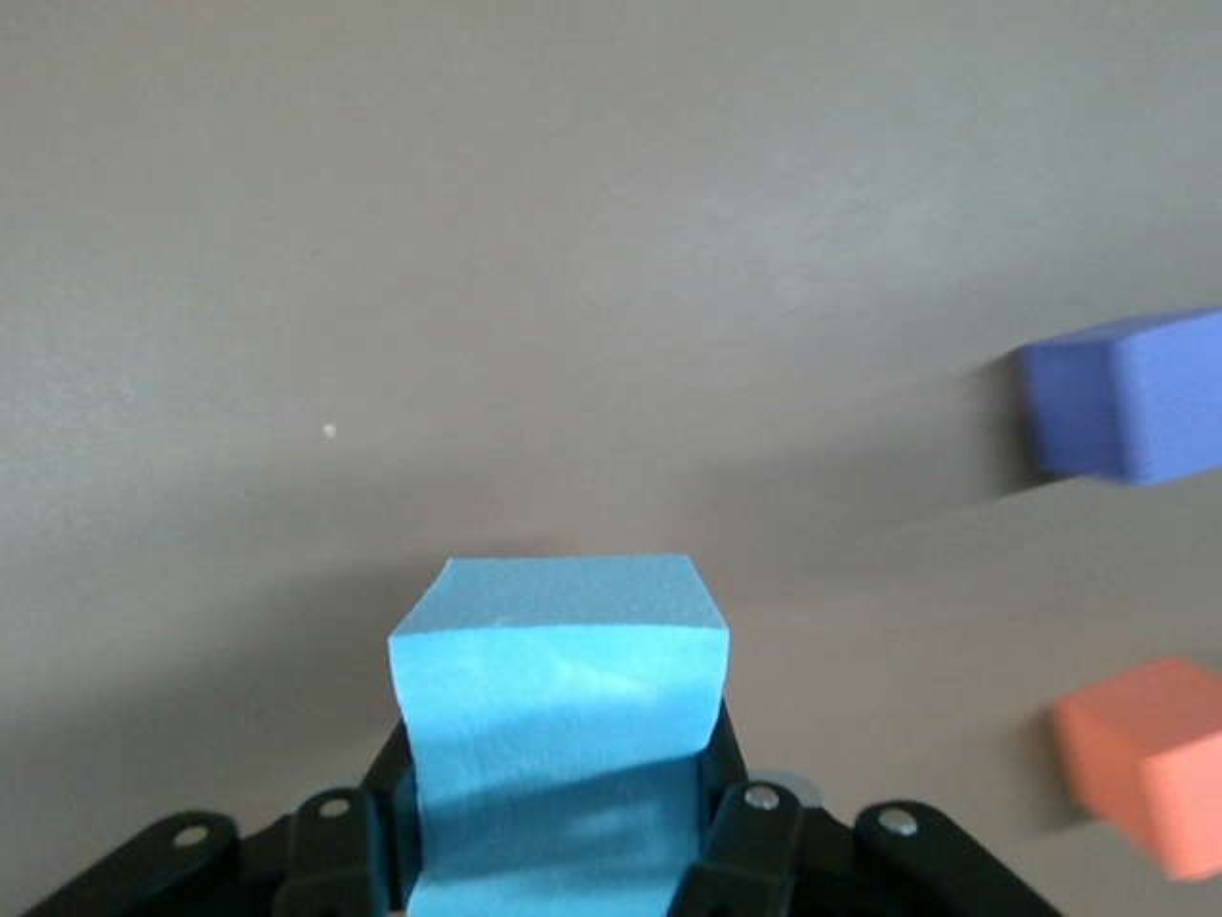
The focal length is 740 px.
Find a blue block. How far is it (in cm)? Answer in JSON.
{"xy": [558, 679], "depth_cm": 12.9}
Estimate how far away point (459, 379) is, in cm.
31.4
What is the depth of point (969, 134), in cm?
32.2
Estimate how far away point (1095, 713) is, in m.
0.345
